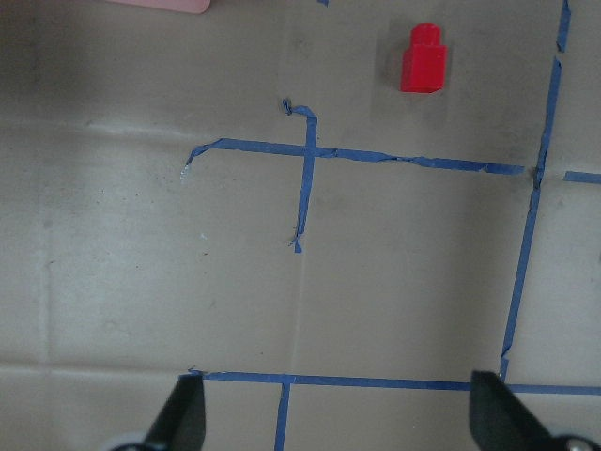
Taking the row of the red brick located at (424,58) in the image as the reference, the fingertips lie below it.
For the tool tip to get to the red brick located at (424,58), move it 10 centimeters right, 18 centimeters up and 25 centimeters forward.
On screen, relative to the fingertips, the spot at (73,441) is lower.
